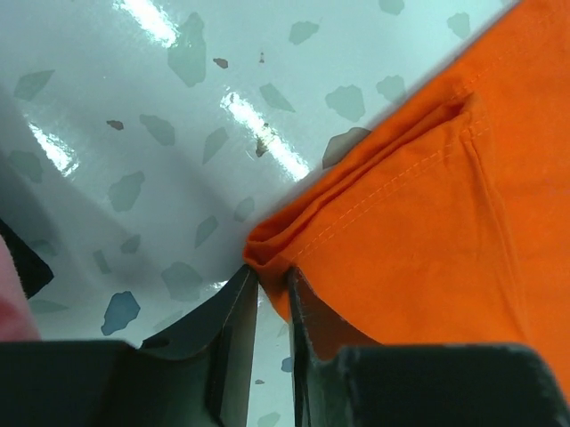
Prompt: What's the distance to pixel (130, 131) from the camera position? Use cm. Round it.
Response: 12

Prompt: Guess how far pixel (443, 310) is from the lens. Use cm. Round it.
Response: 19

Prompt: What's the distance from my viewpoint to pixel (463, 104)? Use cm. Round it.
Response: 15

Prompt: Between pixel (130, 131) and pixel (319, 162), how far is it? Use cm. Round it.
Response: 7

